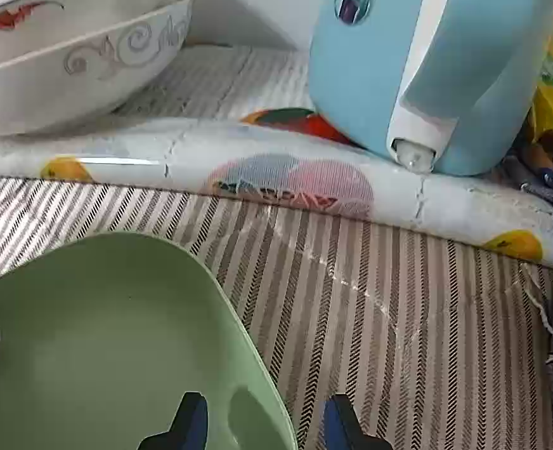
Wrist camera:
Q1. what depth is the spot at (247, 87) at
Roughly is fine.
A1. Approximately 27 centimetres.

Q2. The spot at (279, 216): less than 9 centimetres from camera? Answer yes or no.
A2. no

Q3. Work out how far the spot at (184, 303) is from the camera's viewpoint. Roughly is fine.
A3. About 15 centimetres from the camera.

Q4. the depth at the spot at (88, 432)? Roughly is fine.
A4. That's 12 centimetres.

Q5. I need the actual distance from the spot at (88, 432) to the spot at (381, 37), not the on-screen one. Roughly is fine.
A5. Just about 22 centimetres.

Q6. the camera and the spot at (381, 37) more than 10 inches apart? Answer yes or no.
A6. no

